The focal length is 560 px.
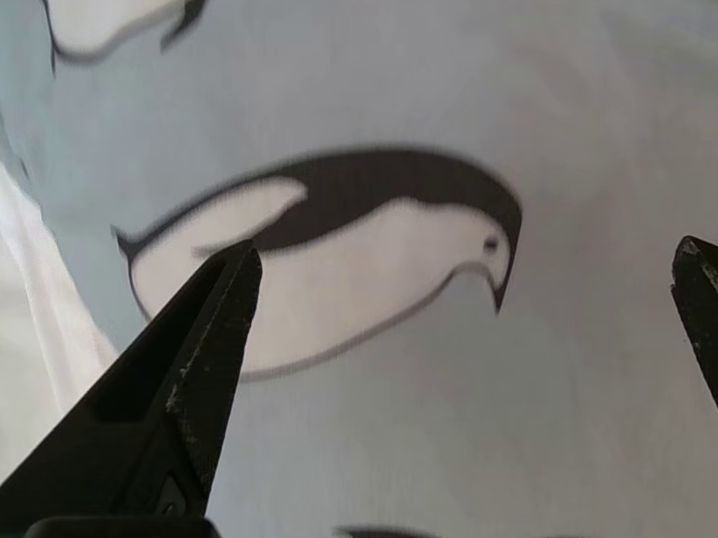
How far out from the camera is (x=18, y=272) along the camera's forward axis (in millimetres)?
406

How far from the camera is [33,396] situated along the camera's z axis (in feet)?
1.276

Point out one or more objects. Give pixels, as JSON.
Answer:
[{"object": "pillow", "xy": [581, 377]}]

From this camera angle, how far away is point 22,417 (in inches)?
15.17

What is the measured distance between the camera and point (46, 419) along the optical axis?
38.5 centimetres

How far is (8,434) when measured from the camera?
1.255 feet

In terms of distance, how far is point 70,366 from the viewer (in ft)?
1.283
